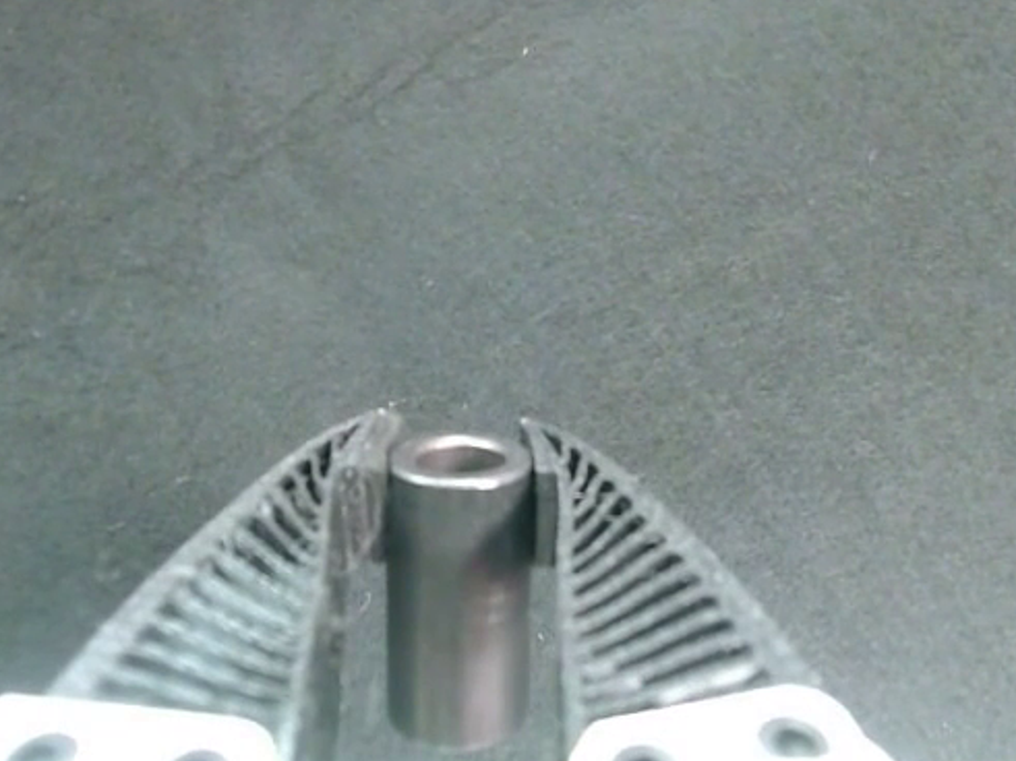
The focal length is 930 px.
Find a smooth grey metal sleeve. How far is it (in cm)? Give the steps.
Location: (458, 489)
Endpoints: (459, 435), (459, 747)
Apparent size = 747 - 435 = 312 px
Actual size ≈ 4.2 cm
Distance = focal length × actual size / apparent size = 930 × 4.2 / 312 = 12.5 cm
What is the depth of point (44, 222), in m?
0.221
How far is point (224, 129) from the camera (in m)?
0.236
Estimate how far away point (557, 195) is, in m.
0.236
